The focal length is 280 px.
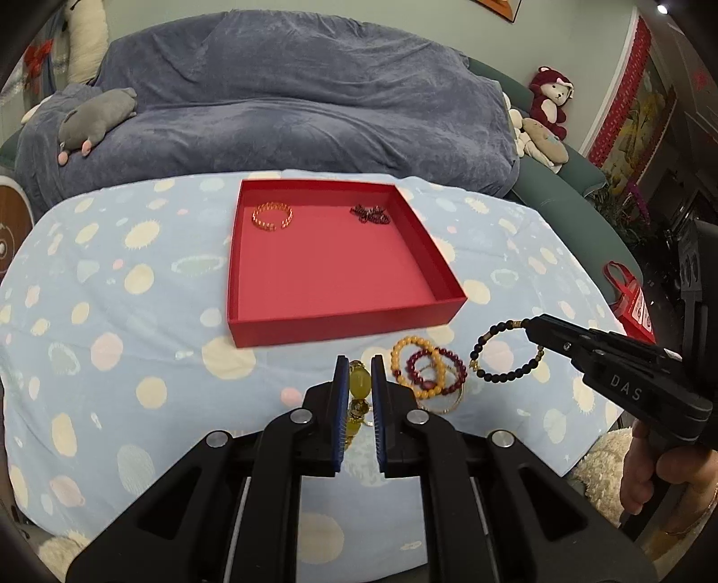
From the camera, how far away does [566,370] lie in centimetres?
31.2

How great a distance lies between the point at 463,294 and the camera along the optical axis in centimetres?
28.9

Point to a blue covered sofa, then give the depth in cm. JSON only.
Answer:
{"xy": [291, 112], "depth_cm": 83.3}

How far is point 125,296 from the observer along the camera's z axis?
24.0 centimetres

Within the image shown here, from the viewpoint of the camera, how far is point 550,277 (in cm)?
45.5

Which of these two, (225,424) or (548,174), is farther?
(548,174)

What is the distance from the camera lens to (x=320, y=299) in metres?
0.305

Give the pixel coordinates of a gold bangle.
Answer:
(272, 216)

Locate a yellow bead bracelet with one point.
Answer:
(360, 385)

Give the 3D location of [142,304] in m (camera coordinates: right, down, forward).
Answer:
(-0.246, 0.015, 0.242)

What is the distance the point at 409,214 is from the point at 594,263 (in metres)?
0.862

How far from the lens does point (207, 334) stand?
0.805 feet

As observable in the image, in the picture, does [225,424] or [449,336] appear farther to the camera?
[449,336]

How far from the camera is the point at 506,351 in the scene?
31.3 cm

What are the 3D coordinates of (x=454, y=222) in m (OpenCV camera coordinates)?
(0.178, -0.129, 0.484)

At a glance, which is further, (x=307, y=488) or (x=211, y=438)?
(x=307, y=488)

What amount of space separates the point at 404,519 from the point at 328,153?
3.107ft

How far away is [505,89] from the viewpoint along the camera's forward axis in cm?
134.9

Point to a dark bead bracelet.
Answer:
(497,354)

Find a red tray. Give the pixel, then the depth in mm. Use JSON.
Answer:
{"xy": [341, 322], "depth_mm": 250}

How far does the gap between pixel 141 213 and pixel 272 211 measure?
232 millimetres

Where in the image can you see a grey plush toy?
(96,119)

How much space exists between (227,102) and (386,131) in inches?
27.62
